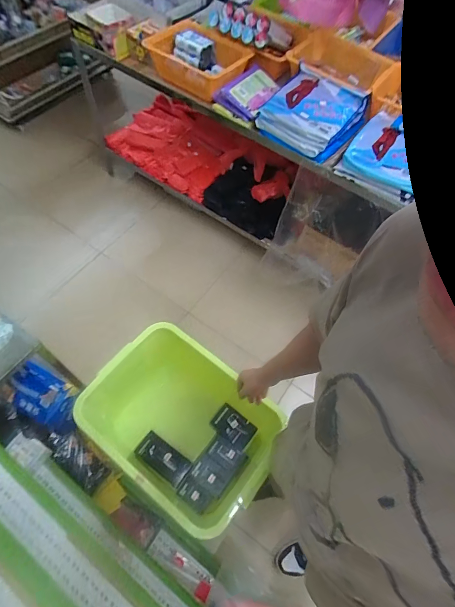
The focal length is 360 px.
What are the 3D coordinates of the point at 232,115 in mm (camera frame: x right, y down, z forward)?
(18, -681, 1289)

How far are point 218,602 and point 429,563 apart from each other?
107.1 cm

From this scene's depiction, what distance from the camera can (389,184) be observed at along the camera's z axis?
1.171 metres

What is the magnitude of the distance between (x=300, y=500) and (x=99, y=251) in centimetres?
164.7

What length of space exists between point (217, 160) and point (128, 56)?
1.794 ft

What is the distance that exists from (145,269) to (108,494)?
121.3cm

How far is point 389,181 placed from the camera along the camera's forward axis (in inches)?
45.97

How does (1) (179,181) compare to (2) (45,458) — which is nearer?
(2) (45,458)

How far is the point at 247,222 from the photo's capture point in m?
1.772

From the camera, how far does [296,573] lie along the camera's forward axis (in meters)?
1.225

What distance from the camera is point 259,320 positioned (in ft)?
6.099

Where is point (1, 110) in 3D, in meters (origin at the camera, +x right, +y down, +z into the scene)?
(-1.313, -1.121, 2.072)

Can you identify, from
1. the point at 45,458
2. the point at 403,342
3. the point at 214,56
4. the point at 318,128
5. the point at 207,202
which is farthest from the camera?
the point at 207,202

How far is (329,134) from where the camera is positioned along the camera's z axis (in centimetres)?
119.0

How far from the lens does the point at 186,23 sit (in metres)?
1.429

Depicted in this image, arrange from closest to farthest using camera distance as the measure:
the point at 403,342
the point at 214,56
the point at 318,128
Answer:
1. the point at 403,342
2. the point at 318,128
3. the point at 214,56

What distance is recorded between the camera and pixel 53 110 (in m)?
2.296

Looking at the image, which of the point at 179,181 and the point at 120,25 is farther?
the point at 179,181

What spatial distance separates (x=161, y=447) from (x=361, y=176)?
42.26 inches

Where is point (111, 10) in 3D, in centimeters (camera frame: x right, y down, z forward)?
(-47.3, -119.8, 145.6)

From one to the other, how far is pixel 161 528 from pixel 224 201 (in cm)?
139.5

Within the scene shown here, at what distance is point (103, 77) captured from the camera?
2391 mm
